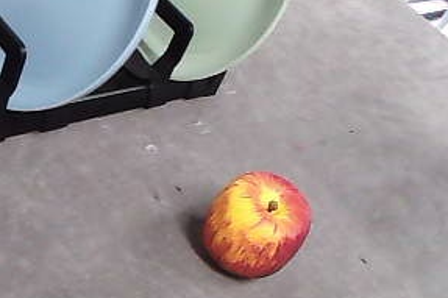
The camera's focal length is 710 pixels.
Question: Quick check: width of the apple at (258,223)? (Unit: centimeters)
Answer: about 7.6 centimeters

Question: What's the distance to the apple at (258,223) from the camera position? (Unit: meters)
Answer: about 0.471 meters

